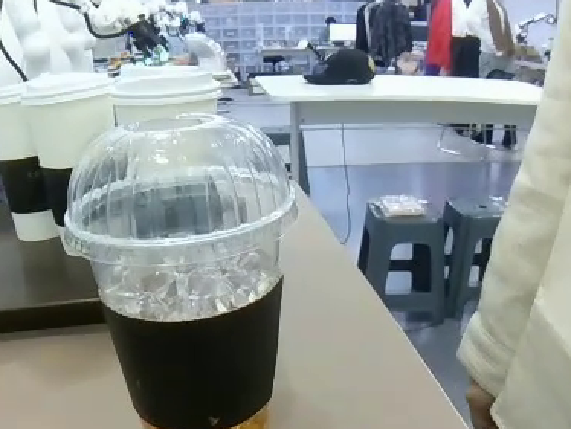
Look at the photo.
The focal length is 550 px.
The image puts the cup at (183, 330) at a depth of 7.6 inches.
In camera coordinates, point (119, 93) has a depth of 19.3 inches.
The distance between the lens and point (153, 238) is 7.0 inches.
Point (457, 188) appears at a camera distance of 144.1 inches.
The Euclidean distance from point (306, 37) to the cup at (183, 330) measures 236.7 inches.
